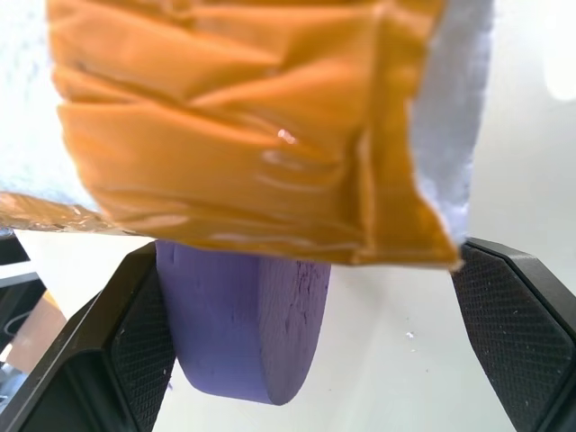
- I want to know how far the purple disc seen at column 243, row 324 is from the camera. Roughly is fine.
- Approximately 3 in
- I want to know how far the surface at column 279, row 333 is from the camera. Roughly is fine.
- Approximately 3 in
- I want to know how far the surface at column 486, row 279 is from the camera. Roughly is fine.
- Approximately 3 in
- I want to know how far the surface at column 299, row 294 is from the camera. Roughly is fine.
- Approximately 4 in
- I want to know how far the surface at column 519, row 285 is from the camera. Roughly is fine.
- Approximately 3 in
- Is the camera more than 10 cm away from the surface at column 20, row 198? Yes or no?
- No
